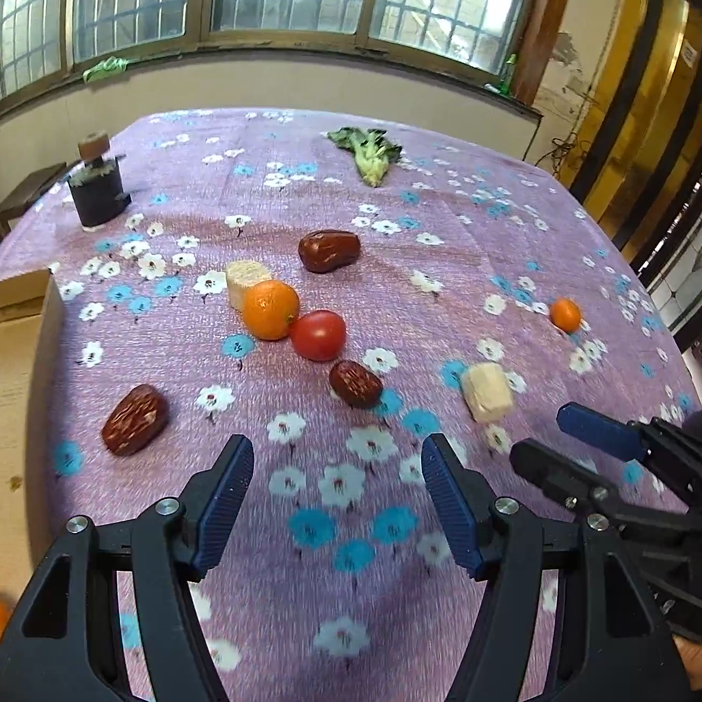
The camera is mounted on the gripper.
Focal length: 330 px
the red tomato width across ... 3.4cm
nearer the camera, the small orange or the leafy green vegetable ... the small orange
